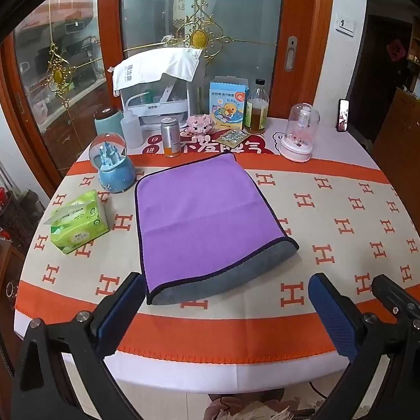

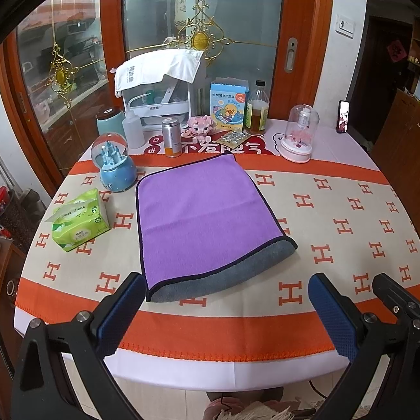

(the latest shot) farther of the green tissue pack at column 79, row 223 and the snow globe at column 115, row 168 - the snow globe
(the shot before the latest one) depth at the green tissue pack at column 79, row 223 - 13 inches
